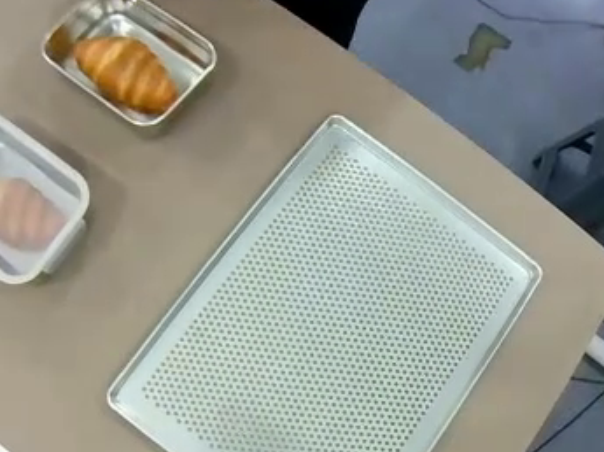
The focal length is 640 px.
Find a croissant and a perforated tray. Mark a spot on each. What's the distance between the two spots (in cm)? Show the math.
Croissant: pixel (125, 69), depth ~ 64.2 cm
Perforated tray: pixel (303, 377), depth ~ 65.9 cm
Gap in the image plane ~ 38.9 cm
Depth gap = 65.9 - 64.2 = 1.7 cm
Straight-line distance = sqrt(gap in the image plane**2 + depth gap**2) = sqrt(38.9**2 + 1.7**2) = 38.9 cm
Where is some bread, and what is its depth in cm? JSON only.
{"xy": [7, 209], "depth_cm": 60.2}
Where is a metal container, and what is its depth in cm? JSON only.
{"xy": [112, 9], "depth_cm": 68.0}
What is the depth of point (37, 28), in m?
0.685
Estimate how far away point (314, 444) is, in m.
0.649
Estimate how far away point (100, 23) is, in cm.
68.5
